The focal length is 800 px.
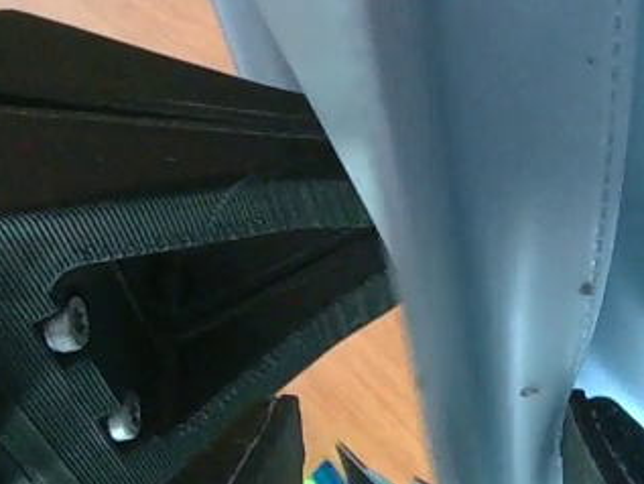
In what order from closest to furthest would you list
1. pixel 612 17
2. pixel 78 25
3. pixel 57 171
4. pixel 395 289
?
pixel 612 17 → pixel 57 171 → pixel 395 289 → pixel 78 25

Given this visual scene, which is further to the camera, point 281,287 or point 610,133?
point 281,287

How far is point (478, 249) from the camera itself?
0.090 m

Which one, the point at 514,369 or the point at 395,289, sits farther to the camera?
the point at 395,289

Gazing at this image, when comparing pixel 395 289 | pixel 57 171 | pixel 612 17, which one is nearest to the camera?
pixel 612 17

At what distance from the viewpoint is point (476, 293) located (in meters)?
0.093

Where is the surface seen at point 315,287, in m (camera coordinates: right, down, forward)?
(-0.001, 0.007, 0.125)

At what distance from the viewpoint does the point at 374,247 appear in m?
0.124

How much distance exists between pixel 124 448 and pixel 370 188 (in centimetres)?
5.0

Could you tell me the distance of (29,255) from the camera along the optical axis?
92 millimetres

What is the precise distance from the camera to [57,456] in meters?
0.113

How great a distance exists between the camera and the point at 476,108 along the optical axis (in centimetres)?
8.2

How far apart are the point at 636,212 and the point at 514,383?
2.6 cm

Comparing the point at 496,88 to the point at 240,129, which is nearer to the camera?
the point at 496,88

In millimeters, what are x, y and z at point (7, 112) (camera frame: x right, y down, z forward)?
(-38, -16, 100)

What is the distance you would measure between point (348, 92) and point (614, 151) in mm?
33

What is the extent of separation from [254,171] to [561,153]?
38 millimetres

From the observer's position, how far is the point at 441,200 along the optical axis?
8.6 cm

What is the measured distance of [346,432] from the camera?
29.7 centimetres

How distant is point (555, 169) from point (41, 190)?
56mm

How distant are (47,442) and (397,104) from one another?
0.217 feet

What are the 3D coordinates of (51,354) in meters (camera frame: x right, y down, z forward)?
(-0.032, 0.013, 0.102)

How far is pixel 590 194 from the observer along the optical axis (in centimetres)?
8.2
